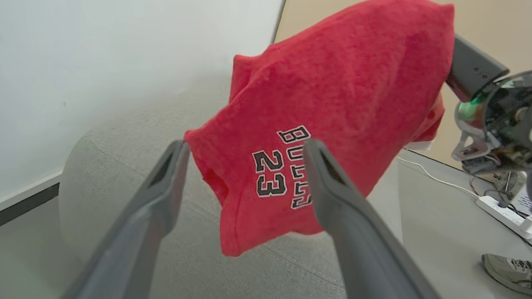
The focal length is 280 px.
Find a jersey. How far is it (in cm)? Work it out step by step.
Pixel: (332, 96)
Opposite edges: (202, 176), (448, 70)
Size in pixels = √((448 - 202)² + (176 - 70)²) = 268 px
Actual size ≈ 18.1 cm
Depth = focal length · actual size / size in pixels = 280 · 18.1 / 268 = 18.9 cm
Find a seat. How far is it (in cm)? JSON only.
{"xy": [116, 177], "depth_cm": 41.7}
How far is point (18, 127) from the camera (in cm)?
58.1
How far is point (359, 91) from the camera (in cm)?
18.2
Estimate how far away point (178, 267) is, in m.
0.38
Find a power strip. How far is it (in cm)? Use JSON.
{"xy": [505, 211], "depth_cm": 103.6}
